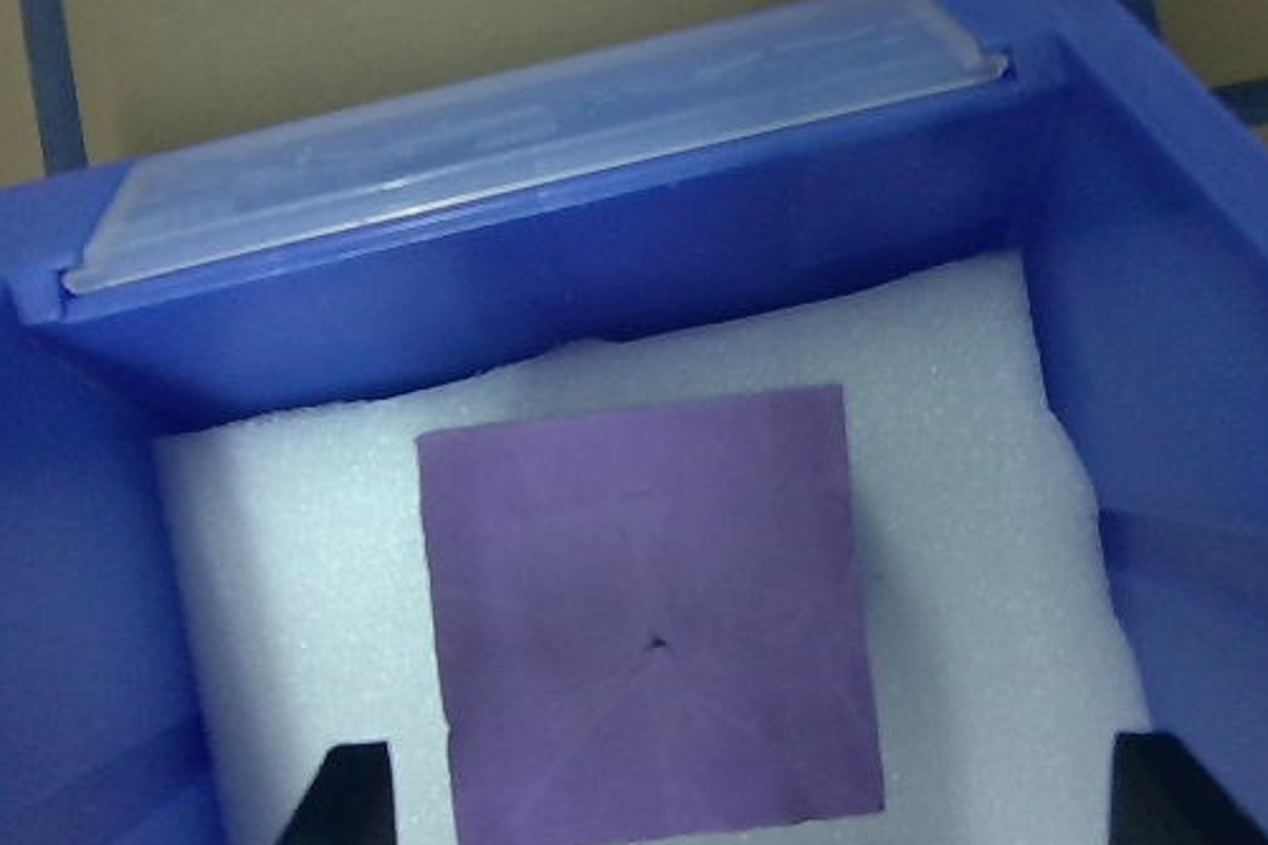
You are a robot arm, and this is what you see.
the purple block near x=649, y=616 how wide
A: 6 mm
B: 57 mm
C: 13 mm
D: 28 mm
B: 57 mm
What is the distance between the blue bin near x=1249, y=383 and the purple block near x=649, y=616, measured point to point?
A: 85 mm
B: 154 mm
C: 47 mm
A: 85 mm
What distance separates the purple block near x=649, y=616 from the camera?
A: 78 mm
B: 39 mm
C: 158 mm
C: 158 mm
